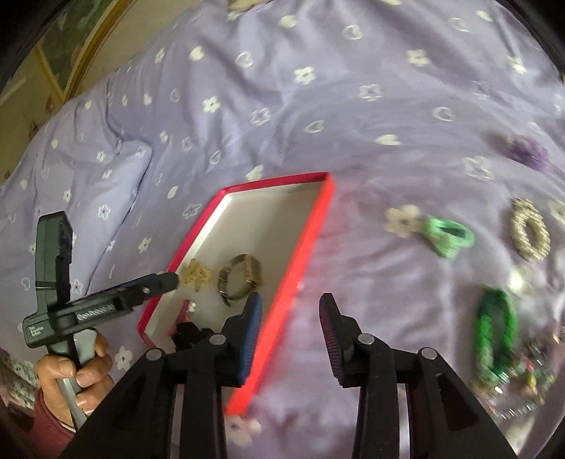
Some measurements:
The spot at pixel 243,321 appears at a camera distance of 9 centimeters.
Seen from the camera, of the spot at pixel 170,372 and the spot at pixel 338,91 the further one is the spot at pixel 338,91.
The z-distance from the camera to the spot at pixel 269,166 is 39 centimeters.
